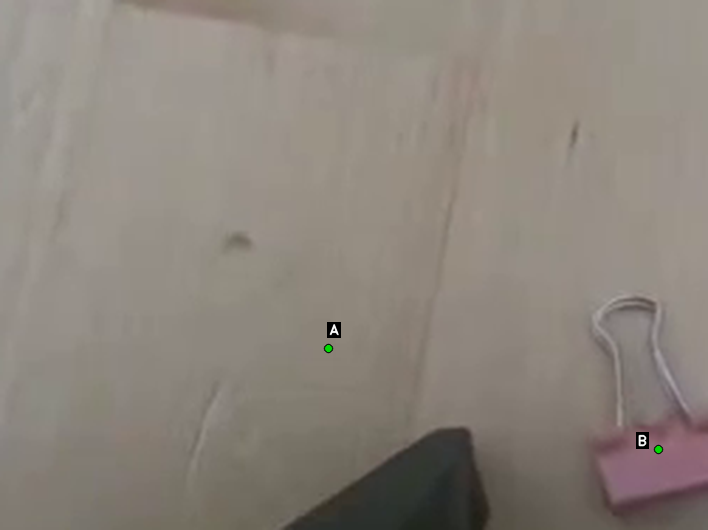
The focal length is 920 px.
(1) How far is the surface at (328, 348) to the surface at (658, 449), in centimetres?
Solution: 4.1 cm
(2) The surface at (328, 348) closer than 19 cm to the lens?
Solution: yep
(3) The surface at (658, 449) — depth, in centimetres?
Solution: 10.0 cm
